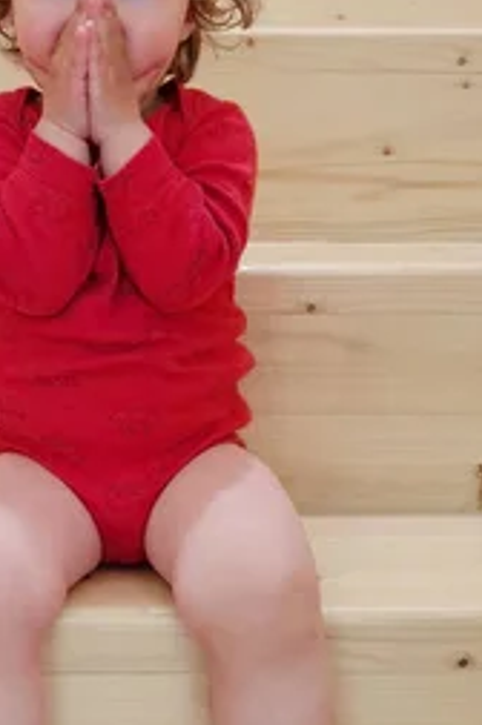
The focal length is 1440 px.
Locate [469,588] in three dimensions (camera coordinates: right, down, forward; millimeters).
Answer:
(139, 138, 894)

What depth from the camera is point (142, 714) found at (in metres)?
0.83

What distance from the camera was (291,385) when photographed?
105 cm

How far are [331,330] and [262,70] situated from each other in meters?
0.30

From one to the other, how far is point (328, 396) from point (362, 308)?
69 millimetres

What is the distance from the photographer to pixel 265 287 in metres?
1.04

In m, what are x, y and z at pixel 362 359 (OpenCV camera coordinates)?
(0.09, 0.00, 1.06)

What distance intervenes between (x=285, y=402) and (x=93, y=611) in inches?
10.6

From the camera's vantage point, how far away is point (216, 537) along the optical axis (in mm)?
843

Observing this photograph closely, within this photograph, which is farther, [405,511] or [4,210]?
[405,511]

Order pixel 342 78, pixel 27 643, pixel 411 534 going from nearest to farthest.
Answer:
1. pixel 27 643
2. pixel 411 534
3. pixel 342 78

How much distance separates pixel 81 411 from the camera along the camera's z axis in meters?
0.92

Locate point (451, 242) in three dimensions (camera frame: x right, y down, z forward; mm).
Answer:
(181, -104, 1253)

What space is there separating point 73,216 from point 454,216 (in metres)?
0.48

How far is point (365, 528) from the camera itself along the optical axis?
40.0 inches

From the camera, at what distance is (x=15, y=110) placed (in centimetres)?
97

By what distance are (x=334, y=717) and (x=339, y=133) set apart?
577 millimetres

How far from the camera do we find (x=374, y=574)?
3.01 feet

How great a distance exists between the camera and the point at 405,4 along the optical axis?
148 cm

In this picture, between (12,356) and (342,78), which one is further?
(342,78)

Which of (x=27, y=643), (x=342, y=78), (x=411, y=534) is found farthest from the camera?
(x=342, y=78)

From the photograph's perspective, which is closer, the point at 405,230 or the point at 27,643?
the point at 27,643
